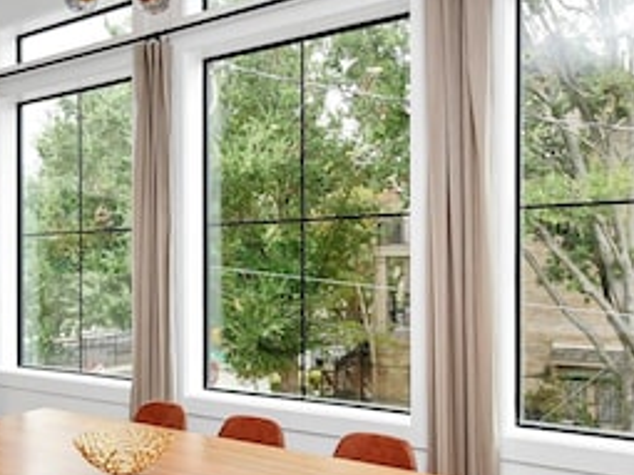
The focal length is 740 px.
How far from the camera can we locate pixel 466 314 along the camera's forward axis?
3.12m

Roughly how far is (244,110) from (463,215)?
4.70 feet

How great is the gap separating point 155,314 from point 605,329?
6.79 ft

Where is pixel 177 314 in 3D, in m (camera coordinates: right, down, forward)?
(-0.74, 0.41, 3.85)

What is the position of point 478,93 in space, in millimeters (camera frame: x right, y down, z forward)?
(599, -563, 3116)

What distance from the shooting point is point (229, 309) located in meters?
4.03

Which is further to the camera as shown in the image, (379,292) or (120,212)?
(120,212)

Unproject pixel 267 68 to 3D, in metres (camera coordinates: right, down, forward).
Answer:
(-0.28, -0.89, 3.95)

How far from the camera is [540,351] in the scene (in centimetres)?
327

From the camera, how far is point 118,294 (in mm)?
4407

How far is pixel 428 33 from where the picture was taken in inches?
128

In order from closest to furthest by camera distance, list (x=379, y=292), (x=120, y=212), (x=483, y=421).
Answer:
1. (x=483, y=421)
2. (x=379, y=292)
3. (x=120, y=212)

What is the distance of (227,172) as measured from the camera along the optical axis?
4.05 m

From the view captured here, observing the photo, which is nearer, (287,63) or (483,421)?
(483,421)

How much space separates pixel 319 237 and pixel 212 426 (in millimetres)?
1121

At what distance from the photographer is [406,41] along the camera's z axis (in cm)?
358

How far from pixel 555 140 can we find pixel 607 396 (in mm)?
1032

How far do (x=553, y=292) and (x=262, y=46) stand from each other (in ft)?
6.07

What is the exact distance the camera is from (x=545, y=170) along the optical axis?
330 cm

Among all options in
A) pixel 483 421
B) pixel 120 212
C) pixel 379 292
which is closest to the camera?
pixel 483 421

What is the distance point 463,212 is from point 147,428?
150cm

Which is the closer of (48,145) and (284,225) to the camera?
(284,225)

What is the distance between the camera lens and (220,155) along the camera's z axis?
13.4ft
